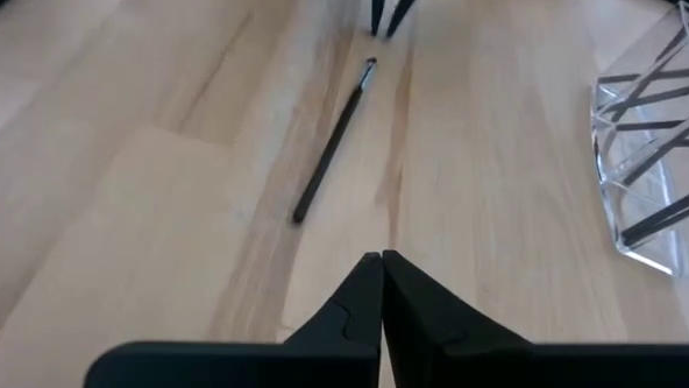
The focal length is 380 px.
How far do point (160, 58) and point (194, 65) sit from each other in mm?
19

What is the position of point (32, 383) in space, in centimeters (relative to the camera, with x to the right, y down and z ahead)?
(-10.3, 6.3, 12.1)

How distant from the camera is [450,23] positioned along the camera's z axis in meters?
0.321

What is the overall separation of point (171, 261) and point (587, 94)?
13.82 inches

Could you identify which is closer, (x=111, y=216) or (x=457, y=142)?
(x=111, y=216)

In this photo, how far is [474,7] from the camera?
348mm

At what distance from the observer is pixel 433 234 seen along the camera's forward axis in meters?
0.201

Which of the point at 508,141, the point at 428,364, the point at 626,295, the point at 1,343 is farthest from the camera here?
the point at 508,141

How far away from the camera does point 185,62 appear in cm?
21.5

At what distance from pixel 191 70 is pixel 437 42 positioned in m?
0.189

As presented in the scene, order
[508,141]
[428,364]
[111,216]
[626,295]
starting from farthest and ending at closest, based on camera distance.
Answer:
[508,141] → [626,295] → [111,216] → [428,364]

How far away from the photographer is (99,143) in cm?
17.4

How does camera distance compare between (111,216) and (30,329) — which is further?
(111,216)

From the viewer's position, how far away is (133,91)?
0.194 m

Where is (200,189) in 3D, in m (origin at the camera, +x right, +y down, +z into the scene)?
(-0.068, -0.002, 0.176)

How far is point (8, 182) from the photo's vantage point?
6.04 inches

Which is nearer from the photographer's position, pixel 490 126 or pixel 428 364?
pixel 428 364

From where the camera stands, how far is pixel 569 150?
277 millimetres

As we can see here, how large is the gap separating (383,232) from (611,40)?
38.3 cm

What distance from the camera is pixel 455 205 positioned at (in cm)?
21.7

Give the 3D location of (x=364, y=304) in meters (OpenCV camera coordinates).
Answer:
(0.004, 0.021, 0.070)

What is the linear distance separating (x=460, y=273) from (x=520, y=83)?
0.626 feet

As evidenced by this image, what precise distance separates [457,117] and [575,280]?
0.124 metres
